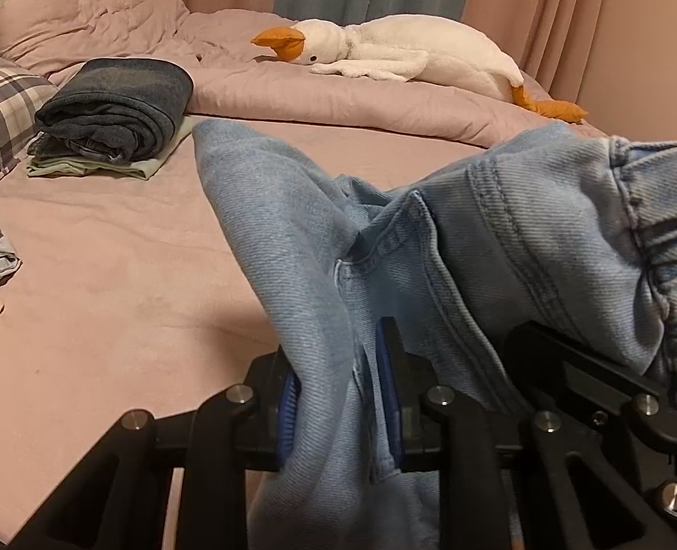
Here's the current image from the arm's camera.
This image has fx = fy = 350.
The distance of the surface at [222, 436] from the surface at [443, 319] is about eight centimetres.
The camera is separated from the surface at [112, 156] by thirty-seven centimetres.
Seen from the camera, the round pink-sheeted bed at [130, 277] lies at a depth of twenty-nine centimetres.
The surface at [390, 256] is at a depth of twelve centimetres.
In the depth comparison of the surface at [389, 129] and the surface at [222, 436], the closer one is the surface at [222, 436].
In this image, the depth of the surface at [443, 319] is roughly eleven centimetres.
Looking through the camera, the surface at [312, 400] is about nine centimetres away.
